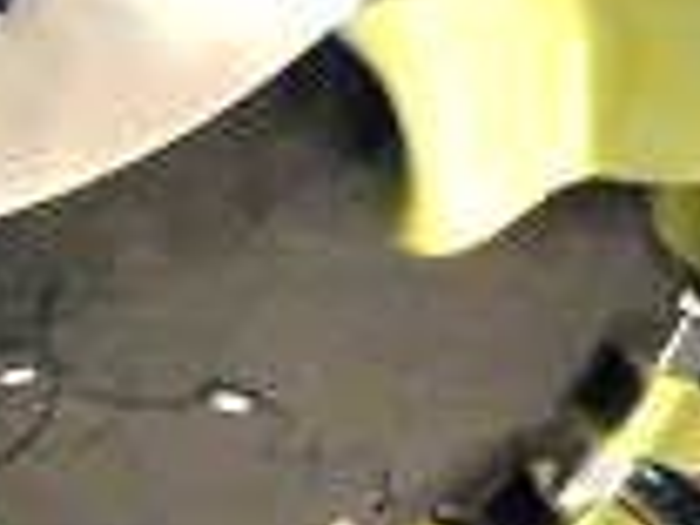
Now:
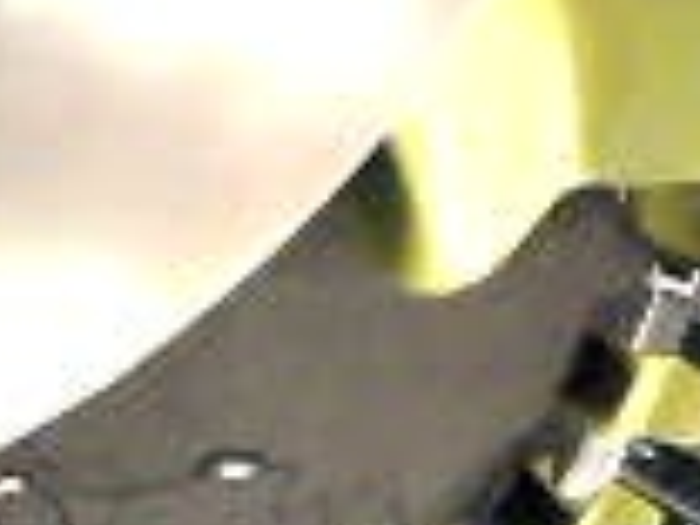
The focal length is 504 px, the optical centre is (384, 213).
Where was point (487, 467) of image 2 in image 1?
[486, 459]
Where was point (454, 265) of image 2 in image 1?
[443, 225]
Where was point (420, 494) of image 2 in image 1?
[413, 470]
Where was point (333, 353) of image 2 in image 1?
[340, 308]
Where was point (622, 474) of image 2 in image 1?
[623, 493]
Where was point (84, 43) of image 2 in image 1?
out of view
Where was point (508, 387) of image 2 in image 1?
[518, 381]
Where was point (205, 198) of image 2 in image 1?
[164, 67]
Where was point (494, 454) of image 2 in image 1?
[495, 447]
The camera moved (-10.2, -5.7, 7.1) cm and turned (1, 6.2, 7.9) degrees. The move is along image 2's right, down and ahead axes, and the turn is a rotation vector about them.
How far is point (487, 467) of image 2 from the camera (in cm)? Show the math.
Match in image 1: (486, 459)
Lens distortion: too large to triangulate
Depth ≈ 229.6 cm
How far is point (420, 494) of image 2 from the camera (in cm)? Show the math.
Match in image 1: (413, 470)
Lens distortion: too large to triangulate
Depth ≈ 195.6 cm
